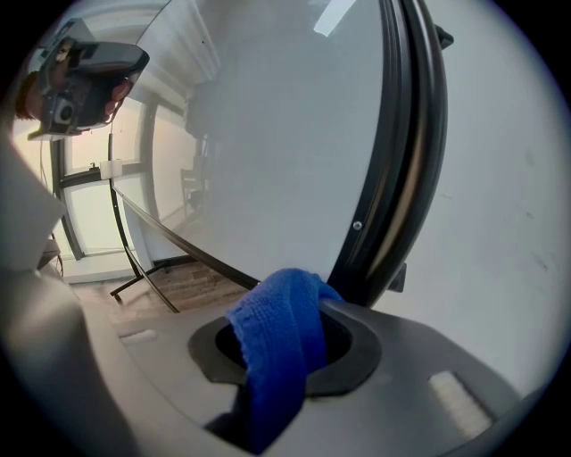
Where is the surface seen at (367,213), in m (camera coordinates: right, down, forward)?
(0.055, -0.008, 0.083)

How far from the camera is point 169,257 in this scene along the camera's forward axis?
102.8 centimetres

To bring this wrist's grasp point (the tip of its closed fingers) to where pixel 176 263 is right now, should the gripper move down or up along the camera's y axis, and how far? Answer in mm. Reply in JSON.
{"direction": "down", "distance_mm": 314}

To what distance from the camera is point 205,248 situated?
157mm

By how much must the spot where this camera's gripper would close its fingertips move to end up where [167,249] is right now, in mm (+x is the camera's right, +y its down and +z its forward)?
(-1099, 168, 901)

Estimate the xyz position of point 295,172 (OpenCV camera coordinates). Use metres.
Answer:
(0.008, -0.041, 0.101)

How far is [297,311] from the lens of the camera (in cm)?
6.8

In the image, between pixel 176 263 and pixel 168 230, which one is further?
pixel 176 263

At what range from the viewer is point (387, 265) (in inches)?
3.05

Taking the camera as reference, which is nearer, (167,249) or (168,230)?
(168,230)

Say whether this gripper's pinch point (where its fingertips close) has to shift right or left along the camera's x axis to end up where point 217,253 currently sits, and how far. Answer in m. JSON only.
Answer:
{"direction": "left", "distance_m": 0.076}

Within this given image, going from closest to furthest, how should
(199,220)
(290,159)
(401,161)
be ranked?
(401,161) < (290,159) < (199,220)

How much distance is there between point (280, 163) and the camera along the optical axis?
10.3cm

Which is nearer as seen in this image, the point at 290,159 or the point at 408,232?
the point at 408,232

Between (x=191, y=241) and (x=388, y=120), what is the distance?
24.2 centimetres

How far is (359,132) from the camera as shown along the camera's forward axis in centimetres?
7.7

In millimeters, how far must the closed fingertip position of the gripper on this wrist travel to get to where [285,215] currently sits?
62

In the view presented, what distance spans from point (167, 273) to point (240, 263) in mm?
1381

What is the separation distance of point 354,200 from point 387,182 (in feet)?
0.083

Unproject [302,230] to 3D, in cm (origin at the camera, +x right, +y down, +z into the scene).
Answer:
(1.4, 0.4, 10.8)

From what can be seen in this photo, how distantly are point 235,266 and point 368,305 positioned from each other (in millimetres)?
140

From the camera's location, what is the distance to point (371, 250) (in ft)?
0.278

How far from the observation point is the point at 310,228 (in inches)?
4.15

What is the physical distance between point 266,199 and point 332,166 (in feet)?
0.196

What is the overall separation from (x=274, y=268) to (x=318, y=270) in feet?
0.140

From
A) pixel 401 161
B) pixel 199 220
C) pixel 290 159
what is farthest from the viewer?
pixel 199 220

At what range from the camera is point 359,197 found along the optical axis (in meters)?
0.083
